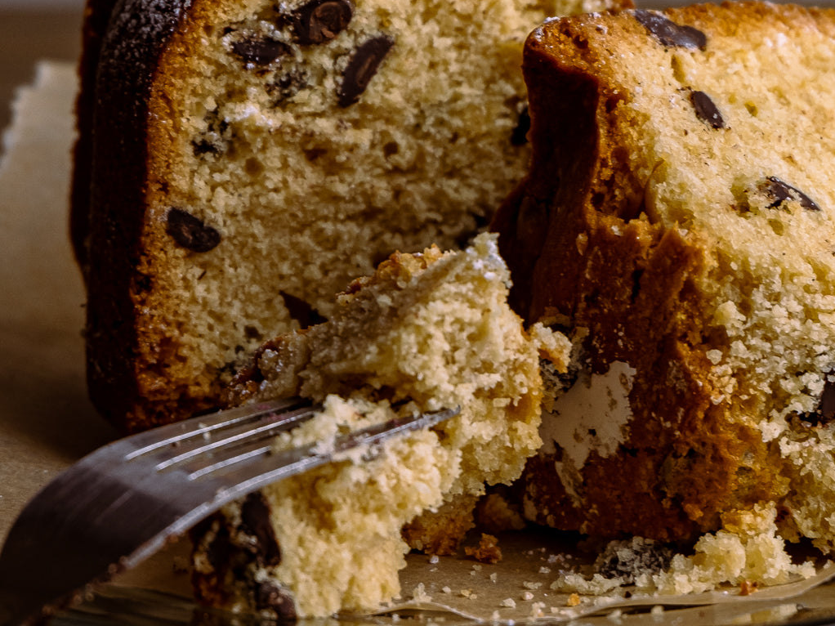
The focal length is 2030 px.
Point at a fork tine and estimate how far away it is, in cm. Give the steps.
Position in the image: (314, 454)
Endpoints: (189, 479), (457, 413)
Apparent span = sqrt((457 - 189)^2 + (479 - 413)^2) = 276 px
Actual span: about 3.4 cm
Depth = focal length * actual span / apparent span = 2030 * 3.4 / 276 = 25.0 cm
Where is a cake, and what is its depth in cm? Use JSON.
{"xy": [300, 87], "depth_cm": 31.4}
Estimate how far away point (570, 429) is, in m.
0.283
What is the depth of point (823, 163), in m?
0.300
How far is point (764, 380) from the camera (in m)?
0.274
